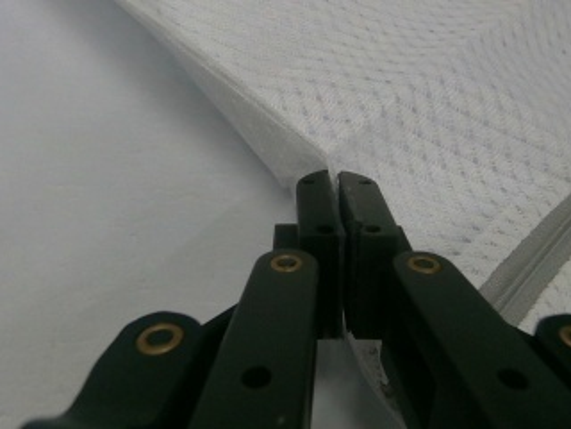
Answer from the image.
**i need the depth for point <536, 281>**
Approx. 124 mm.

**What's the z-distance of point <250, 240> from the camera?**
Approx. 121 mm.

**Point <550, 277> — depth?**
Approx. 126 mm.

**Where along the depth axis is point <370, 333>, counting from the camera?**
Approx. 86 mm.

